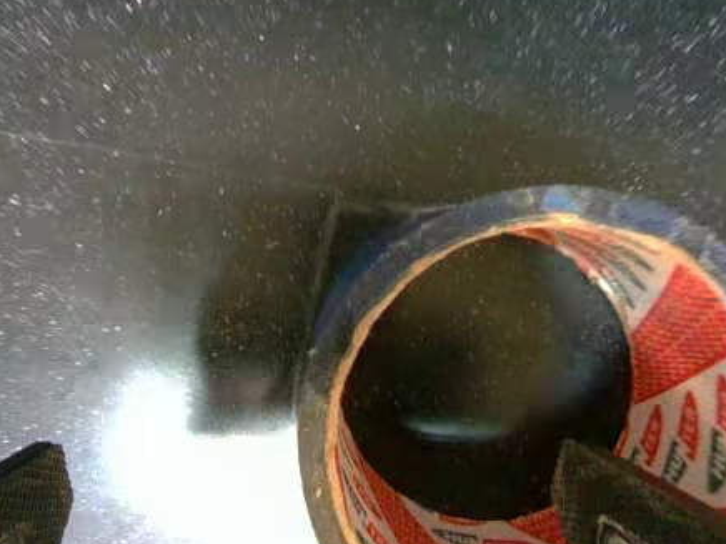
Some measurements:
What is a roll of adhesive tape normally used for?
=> It is normally used for sticking things together or sealing packages.
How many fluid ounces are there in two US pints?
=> There are 32 US fluid ounces in two US pints.
At what distance from the camera does the spot at x=616, y=205 appear, in cm?
=> 9.6 cm
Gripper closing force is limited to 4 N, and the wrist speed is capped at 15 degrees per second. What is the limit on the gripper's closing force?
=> The gripper's closing force is limited to 4 N.
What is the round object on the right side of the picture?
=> It looks like a roll of tape.
For the log: distance between the spot at x=467, y=401 and the tape seen at x=715, y=361, in cm?
=> 5.6 cm
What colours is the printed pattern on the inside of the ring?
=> Mostly red and white
